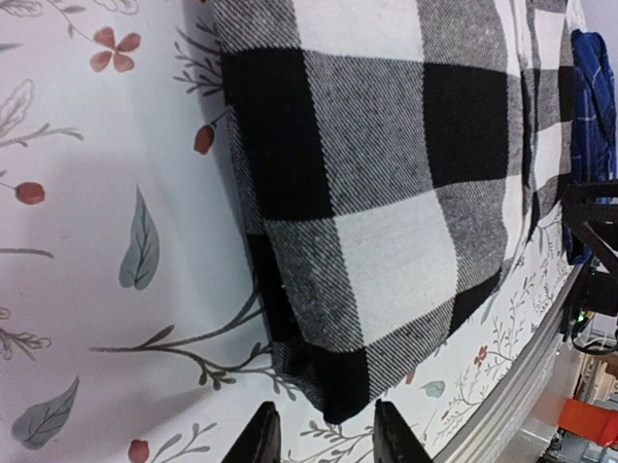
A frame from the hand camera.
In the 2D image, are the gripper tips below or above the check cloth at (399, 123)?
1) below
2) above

1)

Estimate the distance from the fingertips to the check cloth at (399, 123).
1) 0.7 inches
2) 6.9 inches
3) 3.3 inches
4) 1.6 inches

3)

